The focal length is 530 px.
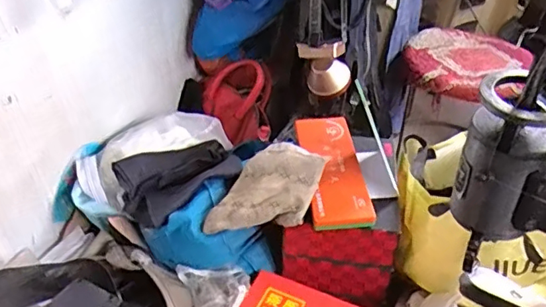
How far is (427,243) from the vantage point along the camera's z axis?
0.75m

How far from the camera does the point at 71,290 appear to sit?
708mm

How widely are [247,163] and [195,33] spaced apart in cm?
34.7

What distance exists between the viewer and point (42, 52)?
0.75 m

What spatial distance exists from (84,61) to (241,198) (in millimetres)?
331

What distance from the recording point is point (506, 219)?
362 millimetres

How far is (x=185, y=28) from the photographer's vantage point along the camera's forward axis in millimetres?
1050

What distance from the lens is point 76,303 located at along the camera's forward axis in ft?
2.26

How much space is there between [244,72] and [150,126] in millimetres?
245

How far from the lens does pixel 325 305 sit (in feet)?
2.50

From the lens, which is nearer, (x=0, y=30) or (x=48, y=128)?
(x=0, y=30)

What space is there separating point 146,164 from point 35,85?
200 mm

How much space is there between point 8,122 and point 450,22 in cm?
98.4

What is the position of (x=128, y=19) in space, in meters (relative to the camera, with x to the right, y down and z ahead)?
(-0.243, -0.225, 0.896)

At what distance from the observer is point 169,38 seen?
101.5 cm

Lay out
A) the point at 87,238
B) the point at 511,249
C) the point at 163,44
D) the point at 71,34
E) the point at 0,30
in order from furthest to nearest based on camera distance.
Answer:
the point at 163,44 > the point at 87,238 > the point at 71,34 > the point at 511,249 > the point at 0,30

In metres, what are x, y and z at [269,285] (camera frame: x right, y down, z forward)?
(-0.005, 0.193, 0.780)

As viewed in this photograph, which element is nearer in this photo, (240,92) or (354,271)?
(354,271)

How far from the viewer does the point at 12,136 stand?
0.73 metres

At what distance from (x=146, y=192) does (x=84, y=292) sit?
17.3 cm

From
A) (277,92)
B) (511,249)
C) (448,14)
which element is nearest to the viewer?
(511,249)

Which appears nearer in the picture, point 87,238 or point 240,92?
point 87,238

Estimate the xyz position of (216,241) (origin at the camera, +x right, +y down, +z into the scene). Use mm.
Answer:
(-82, 128, 772)
